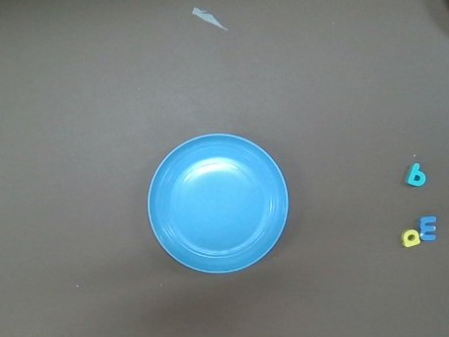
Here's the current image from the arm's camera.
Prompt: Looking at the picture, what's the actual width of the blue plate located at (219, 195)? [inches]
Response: 7.7

